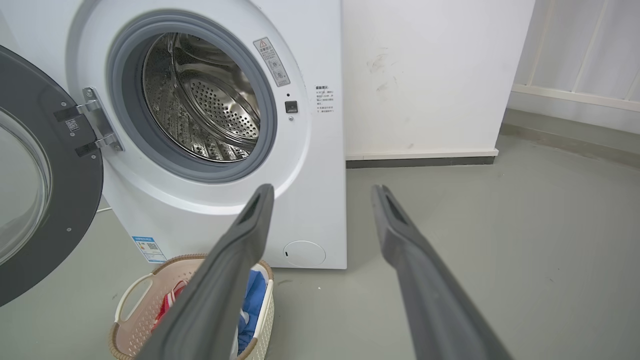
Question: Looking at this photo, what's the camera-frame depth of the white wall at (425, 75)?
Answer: 95 cm

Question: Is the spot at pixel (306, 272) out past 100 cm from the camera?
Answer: no

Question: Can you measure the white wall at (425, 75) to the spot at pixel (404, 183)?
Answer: 44 cm

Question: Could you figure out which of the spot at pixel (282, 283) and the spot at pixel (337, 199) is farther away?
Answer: the spot at pixel (282, 283)

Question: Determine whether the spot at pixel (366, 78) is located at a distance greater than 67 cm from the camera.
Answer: yes

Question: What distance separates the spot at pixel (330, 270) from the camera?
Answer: 72 cm

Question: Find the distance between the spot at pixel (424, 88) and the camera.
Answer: 97 cm

